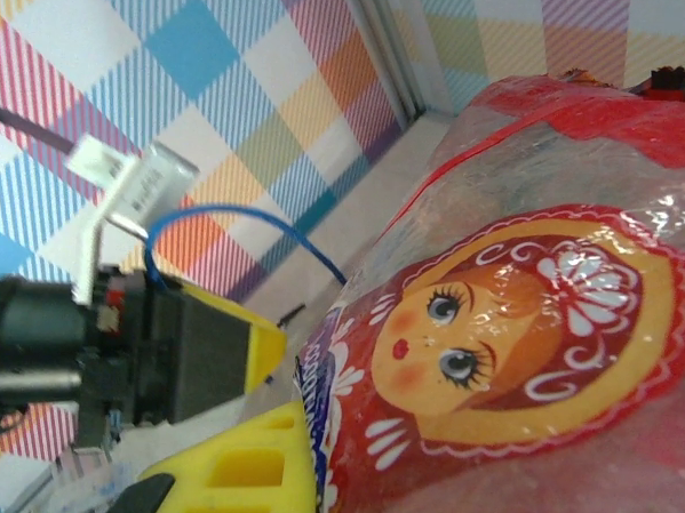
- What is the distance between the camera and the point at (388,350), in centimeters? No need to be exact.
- It's 7 cm away.
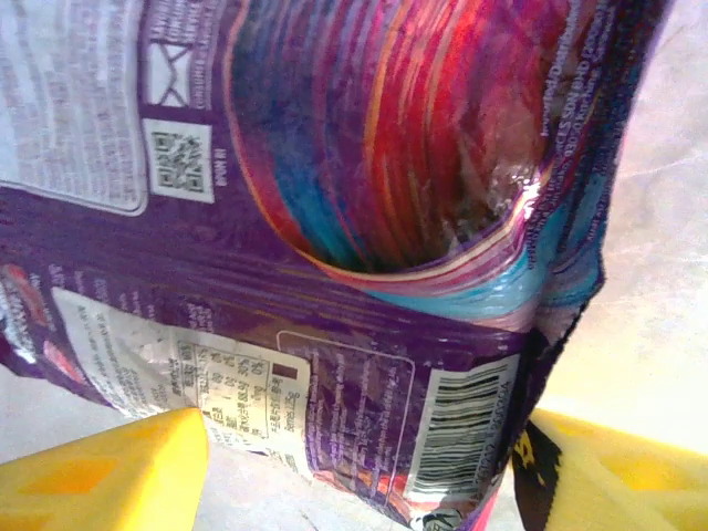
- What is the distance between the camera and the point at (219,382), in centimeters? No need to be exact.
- It's 9 cm away.
